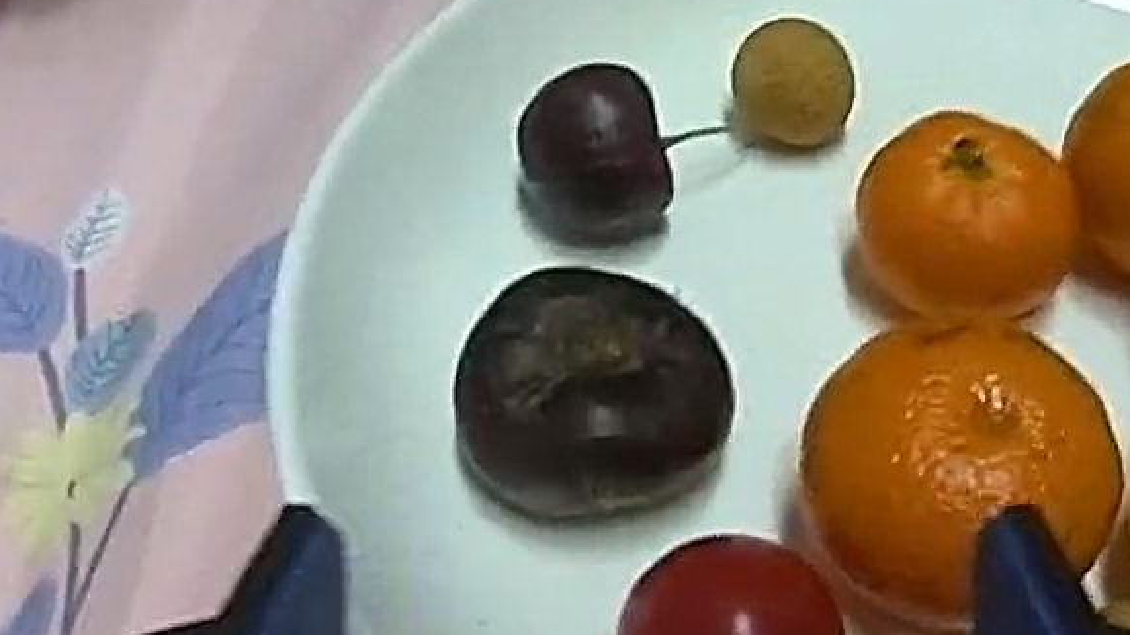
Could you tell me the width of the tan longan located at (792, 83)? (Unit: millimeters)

24 millimeters

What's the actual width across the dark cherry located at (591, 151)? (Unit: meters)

0.026 meters

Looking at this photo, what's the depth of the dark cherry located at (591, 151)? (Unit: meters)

0.210 meters

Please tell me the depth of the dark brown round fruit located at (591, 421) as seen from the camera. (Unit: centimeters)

16.7 centimeters

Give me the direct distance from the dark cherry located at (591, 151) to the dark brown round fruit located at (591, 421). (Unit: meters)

0.058 meters

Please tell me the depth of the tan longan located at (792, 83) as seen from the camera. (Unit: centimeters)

22.9 centimeters

